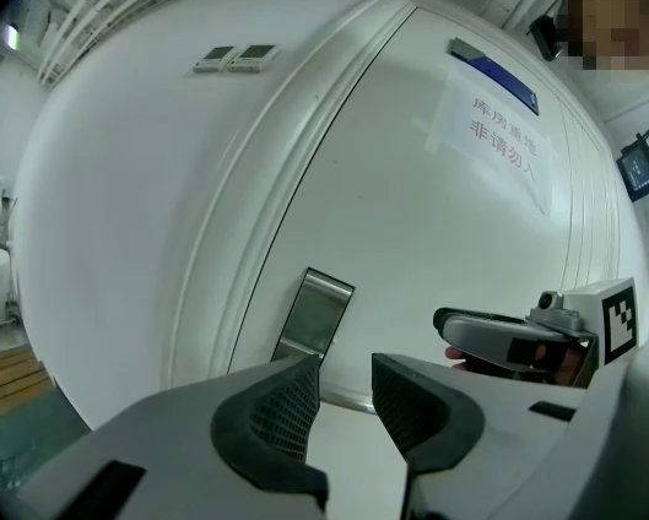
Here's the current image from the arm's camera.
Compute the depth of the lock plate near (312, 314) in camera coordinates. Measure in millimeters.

245 millimeters

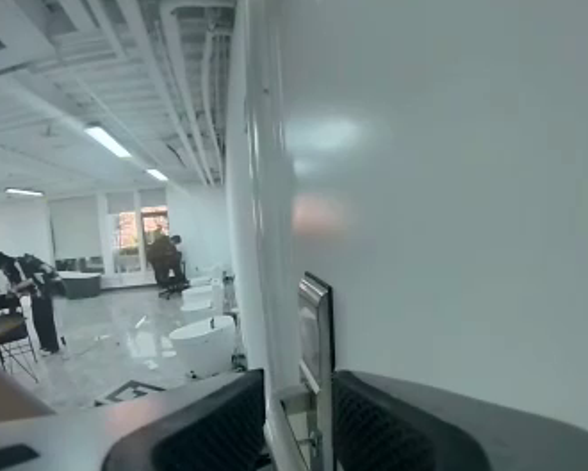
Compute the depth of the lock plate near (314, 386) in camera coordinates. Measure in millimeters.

252 millimeters

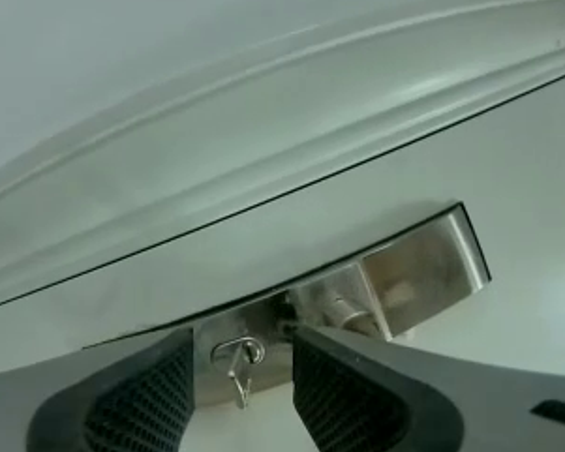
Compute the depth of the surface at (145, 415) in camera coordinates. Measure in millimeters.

68 millimeters

